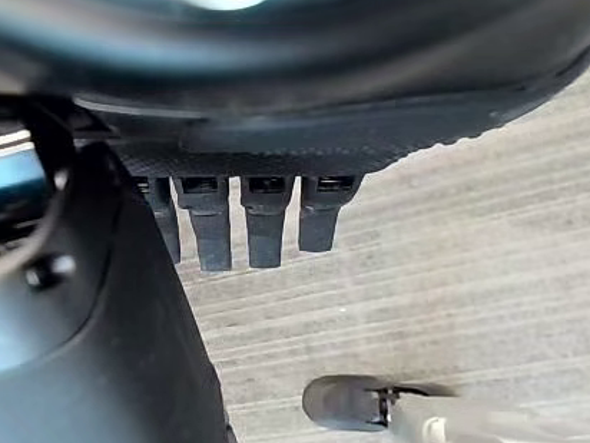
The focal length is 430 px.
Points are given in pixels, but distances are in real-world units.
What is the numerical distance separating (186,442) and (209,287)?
65.5cm

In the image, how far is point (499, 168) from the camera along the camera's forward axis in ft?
2.014

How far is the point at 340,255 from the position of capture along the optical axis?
649mm

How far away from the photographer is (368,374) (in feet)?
2.014

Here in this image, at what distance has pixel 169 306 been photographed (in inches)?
2.43

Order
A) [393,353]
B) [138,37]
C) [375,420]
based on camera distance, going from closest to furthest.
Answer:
[138,37]
[375,420]
[393,353]

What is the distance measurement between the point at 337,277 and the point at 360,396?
0.164 meters

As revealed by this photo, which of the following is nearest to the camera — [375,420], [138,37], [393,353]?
[138,37]

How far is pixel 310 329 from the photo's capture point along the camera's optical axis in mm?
645

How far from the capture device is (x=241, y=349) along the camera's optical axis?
0.669 m

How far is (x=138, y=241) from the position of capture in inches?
2.29

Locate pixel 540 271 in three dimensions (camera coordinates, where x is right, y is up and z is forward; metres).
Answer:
(0.305, -0.063, 0.583)

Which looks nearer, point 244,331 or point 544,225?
point 544,225

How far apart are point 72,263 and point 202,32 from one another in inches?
1.18

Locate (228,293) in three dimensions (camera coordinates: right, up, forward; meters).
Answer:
(-0.108, -0.116, 0.690)

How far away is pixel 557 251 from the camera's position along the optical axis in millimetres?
582

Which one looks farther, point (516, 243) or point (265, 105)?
point (516, 243)

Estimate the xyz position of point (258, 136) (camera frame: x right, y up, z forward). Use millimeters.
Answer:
(-6, 13, 65)

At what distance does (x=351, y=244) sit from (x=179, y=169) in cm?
57.4

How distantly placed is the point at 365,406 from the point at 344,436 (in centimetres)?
9.5

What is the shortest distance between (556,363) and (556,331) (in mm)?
37

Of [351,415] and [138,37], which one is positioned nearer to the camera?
[138,37]

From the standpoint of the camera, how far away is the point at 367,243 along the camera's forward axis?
641 millimetres
